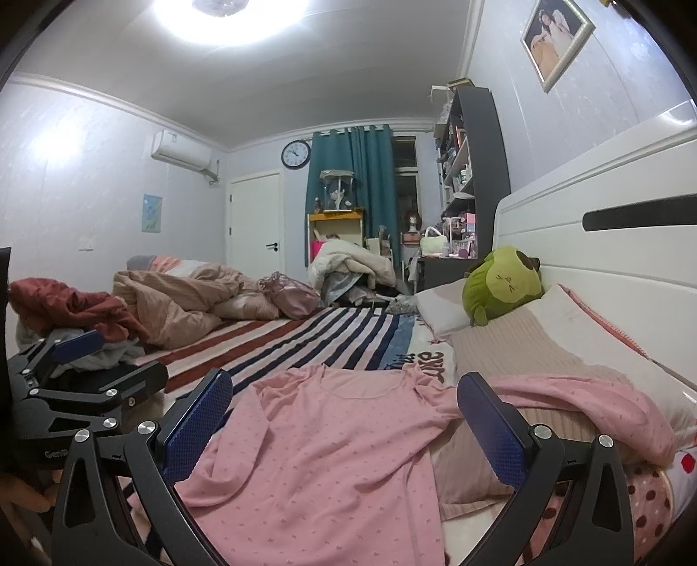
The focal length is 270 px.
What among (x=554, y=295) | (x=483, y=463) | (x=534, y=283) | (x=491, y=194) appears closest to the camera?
(x=483, y=463)

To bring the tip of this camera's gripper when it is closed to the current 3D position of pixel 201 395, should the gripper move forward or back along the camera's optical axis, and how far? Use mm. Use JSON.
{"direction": "back", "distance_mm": 41}

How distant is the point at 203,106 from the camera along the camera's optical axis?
210.4 cm

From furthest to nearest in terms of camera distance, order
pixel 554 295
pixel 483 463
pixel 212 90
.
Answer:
pixel 212 90, pixel 554 295, pixel 483 463

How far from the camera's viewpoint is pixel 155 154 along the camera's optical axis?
6.745 feet

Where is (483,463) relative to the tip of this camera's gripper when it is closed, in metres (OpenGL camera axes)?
(0.161, -0.158, -0.107)

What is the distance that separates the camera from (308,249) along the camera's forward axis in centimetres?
313.8

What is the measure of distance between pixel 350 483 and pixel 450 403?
200 mm

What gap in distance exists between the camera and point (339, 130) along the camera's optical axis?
9.548 ft

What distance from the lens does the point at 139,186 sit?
6.530 feet

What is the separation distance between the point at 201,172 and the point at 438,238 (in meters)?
2.994

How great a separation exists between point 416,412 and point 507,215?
119.5 cm

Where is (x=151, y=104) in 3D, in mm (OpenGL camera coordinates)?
(-2050, 2038, -1725)

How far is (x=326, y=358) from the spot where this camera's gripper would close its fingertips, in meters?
0.669

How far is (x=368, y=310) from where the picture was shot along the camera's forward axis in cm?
144.0

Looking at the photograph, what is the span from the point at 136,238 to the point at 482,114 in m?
3.155

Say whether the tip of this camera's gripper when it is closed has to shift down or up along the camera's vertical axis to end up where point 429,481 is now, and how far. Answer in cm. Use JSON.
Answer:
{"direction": "down", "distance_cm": 19.6}

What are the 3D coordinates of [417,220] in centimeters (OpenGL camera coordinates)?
(85.7, 87.7, -295.0)

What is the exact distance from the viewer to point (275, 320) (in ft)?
4.011

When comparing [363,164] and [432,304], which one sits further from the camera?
[363,164]

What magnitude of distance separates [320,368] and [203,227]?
317.8cm

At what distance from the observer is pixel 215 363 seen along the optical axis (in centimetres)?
69.2

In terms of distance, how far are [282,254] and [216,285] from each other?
93.00 inches

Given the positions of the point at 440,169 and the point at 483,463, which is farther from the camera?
the point at 440,169

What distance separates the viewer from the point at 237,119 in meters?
2.575

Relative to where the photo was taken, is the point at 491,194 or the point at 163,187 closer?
the point at 491,194

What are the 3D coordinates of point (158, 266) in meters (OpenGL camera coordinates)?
(-0.966, 0.151, -1.150)
